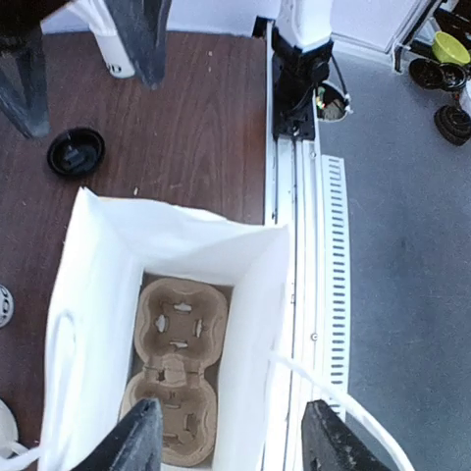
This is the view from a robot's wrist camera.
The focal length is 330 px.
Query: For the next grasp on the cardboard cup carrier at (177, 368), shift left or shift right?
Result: I'm going with left.
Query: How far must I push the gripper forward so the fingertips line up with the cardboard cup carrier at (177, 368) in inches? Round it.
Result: I'd say 8 in.
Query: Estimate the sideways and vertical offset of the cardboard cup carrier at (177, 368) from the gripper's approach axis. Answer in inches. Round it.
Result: Move 2 in to the left and 7 in down.
